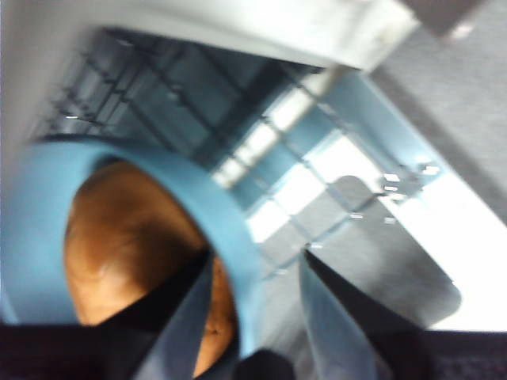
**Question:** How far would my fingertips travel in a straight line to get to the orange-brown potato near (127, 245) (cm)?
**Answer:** The orange-brown potato near (127, 245) is located 4.7 cm from the end effector's fingertips.

